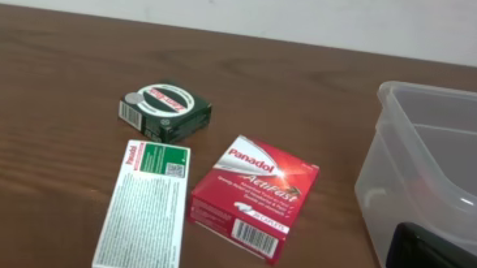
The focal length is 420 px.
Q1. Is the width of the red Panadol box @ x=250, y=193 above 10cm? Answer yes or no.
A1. No.

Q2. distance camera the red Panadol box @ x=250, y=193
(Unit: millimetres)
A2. It's about 301mm away.

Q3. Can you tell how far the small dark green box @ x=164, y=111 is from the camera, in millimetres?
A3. I'd say 382mm.

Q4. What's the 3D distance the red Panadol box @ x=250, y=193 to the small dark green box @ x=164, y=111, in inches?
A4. That's roughly 4.6in.

